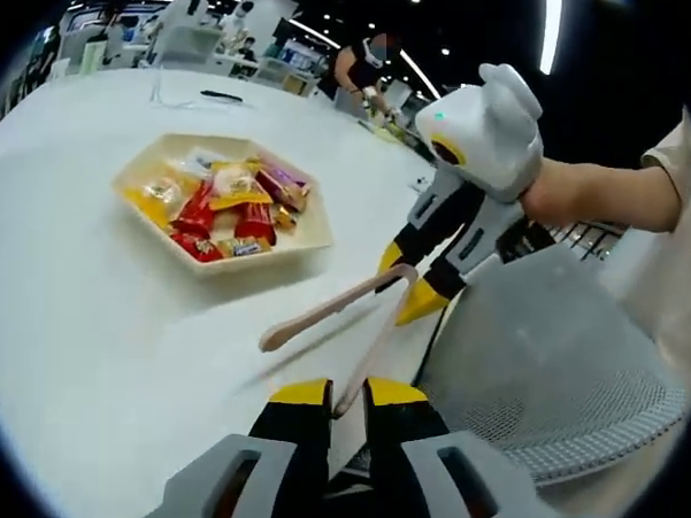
point (315, 123) z distance from camera (centimeters): 68.5
range point (266, 165) to the wrapped snacks at (224, 203) (centimeters): 7.9
more distant of the wrapped snacks at (224, 203) / point (266, 165): point (266, 165)
